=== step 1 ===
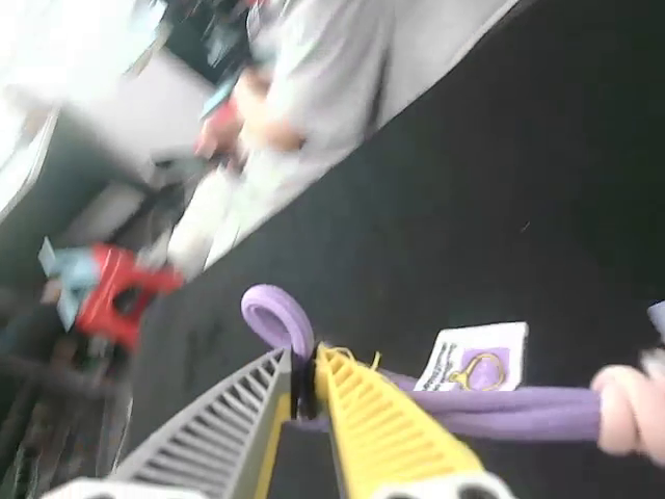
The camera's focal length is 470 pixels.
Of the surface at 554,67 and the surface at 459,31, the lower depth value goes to the surface at 554,67.
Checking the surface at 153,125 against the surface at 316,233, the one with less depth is the surface at 316,233.
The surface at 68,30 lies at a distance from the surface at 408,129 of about 221.6 centimeters.
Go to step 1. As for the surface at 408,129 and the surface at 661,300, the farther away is the surface at 408,129.
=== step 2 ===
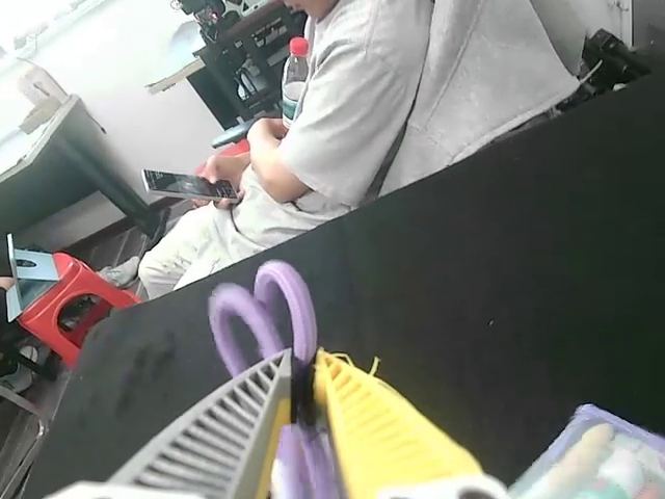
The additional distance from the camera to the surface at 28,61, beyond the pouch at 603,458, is 201.0 centimeters.
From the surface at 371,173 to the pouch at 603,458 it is 49.9 centimeters.
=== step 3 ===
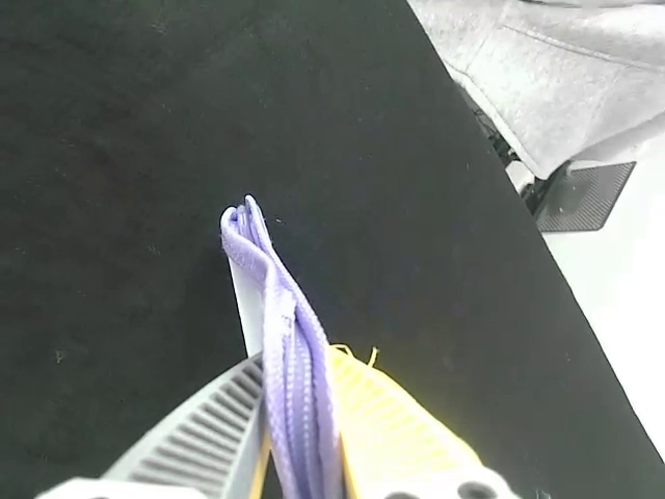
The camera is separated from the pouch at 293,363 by 11.7 centimeters.
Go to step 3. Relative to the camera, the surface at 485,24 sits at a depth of 49.3 centimeters.
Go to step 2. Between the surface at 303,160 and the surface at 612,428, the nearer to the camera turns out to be the surface at 612,428.
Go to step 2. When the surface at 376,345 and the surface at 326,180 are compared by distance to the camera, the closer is the surface at 376,345.
